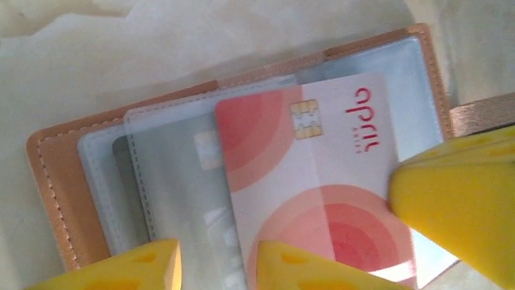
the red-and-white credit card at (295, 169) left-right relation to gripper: Right.
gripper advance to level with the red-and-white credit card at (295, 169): 0.023 meters.
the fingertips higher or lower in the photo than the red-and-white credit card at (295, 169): Lower.
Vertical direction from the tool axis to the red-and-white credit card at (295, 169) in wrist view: Up.
